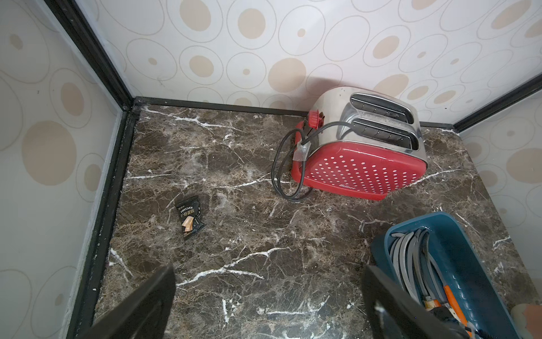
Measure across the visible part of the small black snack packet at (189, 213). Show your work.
Real size ≈ 7.5 cm
Opposite edges: (186, 199), (195, 233)
Size in pixels = √((195 - 186)² + (233 - 199)²) = 35 px
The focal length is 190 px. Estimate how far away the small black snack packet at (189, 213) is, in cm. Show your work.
Depth = focal length · real size / size in pixels = 190 · 7.5 / 35 = 40.7 cm
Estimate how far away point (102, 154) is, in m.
0.47
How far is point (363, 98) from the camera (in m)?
0.41
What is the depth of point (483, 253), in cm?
55.8
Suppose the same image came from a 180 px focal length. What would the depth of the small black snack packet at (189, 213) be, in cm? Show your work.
Depth = focal length · real size / size in pixels = 180 · 7.5 / 35 = 38.6 cm
